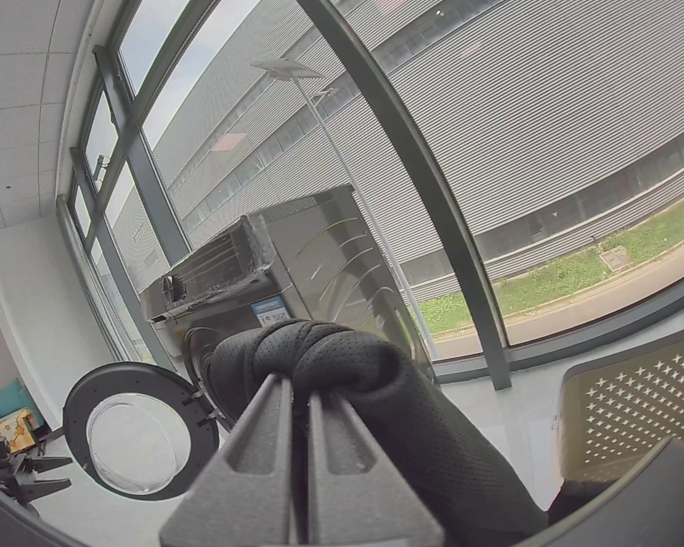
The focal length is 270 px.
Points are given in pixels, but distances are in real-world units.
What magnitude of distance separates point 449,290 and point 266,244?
0.73 metres

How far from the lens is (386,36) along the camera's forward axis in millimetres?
634

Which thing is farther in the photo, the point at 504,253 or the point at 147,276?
the point at 147,276

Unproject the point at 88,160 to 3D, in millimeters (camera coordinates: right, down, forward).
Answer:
(-2766, -1166, 1957)

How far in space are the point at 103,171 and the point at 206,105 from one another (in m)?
1.69

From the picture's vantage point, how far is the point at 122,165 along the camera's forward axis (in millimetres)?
1650

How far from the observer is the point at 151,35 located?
1010 millimetres

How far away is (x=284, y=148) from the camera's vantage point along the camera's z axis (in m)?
1.00

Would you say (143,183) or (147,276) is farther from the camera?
(147,276)

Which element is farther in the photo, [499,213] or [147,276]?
[147,276]

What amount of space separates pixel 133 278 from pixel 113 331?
135.3cm

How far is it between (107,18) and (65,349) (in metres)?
3.98

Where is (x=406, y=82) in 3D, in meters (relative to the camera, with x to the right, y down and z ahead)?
(0.216, -0.558, 0.677)

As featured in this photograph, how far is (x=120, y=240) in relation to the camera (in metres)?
2.13

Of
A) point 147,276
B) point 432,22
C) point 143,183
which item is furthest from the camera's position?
point 147,276

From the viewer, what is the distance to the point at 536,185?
0.66m

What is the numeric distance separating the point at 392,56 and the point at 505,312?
35.14 inches

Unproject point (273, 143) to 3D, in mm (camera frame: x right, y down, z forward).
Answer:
(-281, -549, 1016)

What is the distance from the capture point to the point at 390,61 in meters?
0.66

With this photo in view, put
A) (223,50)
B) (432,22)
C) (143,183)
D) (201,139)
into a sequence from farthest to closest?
(143,183), (201,139), (223,50), (432,22)

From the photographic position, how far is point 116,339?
284.7cm

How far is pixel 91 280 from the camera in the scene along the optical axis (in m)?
2.75

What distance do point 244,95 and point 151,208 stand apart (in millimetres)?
962
